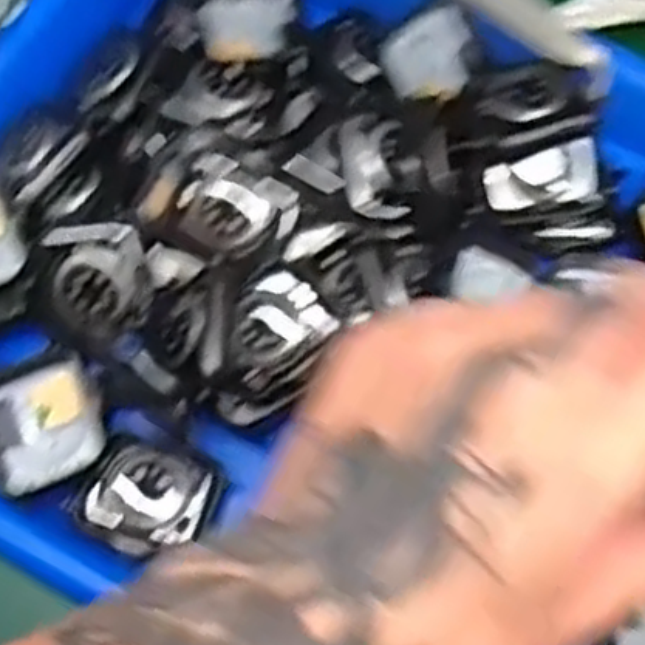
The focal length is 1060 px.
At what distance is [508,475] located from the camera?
21.8 cm

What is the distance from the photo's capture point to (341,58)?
0.397 m

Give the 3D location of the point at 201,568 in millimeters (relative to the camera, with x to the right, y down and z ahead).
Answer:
(-28, 56, 241)

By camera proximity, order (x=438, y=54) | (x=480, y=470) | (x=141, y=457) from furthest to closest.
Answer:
1. (x=438, y=54)
2. (x=141, y=457)
3. (x=480, y=470)

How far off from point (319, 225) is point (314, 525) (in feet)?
0.495

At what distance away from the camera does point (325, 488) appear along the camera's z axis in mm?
236

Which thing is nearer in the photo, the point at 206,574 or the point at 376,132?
the point at 206,574

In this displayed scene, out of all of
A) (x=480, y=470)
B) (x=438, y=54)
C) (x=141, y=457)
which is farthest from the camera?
(x=438, y=54)

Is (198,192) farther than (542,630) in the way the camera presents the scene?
Yes

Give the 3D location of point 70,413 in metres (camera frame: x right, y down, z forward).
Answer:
(-0.081, 0.030, 0.349)

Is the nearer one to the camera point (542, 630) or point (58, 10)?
point (542, 630)

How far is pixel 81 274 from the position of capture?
0.360 meters

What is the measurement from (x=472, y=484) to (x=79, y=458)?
161 millimetres

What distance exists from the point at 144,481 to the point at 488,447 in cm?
14.8

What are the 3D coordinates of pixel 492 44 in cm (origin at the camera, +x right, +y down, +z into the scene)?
(6.2, -9.9, 39.2)

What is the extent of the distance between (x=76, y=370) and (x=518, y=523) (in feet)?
0.600

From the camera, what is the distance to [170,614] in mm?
239

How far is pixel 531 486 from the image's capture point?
217 millimetres

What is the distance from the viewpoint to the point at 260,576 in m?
0.234

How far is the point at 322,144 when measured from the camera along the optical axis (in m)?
0.372

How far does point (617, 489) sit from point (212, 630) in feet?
0.310

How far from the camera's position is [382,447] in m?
0.233

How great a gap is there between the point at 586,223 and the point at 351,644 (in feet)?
0.636
